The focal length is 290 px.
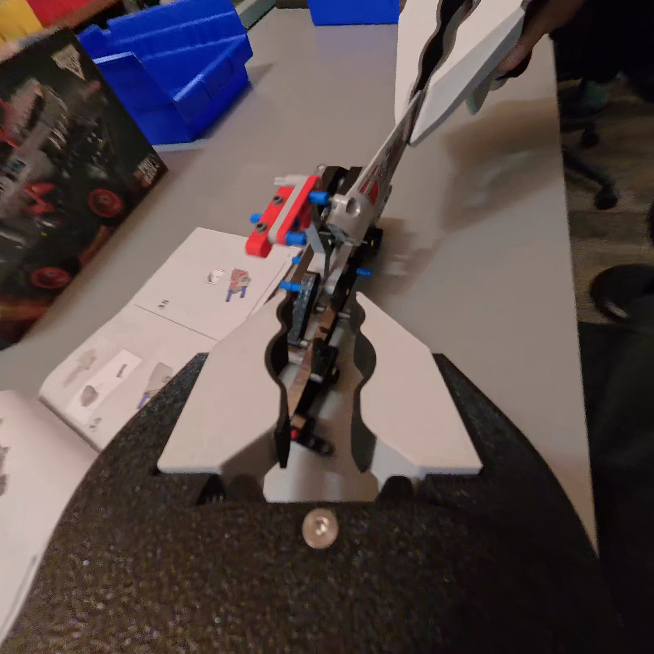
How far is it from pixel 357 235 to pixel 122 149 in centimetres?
33.8

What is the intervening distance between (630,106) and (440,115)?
2.029 meters

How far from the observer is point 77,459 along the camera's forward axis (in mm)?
167

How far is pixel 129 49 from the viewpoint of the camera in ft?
1.659

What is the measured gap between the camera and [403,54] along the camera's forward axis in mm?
153

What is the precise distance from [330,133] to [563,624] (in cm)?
39.9

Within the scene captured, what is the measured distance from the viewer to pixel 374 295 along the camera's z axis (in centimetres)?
20.7

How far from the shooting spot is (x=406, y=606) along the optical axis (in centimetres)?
4.2

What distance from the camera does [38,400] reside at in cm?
21.5

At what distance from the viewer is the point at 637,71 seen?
206mm

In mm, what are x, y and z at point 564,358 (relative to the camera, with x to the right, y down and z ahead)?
(127, 16, 159)

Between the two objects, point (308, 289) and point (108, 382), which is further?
point (108, 382)

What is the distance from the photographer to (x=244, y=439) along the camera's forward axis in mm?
68

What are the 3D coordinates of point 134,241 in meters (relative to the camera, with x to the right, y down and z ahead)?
(-0.204, -0.092, 0.309)

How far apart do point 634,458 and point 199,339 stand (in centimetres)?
25.3

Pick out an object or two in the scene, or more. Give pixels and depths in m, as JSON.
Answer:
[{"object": "set box", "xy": [44, 173], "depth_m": 0.262}]

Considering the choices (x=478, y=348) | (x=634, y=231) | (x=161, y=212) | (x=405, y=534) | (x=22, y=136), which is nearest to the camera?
(x=405, y=534)

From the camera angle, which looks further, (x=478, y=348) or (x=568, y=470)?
(x=478, y=348)
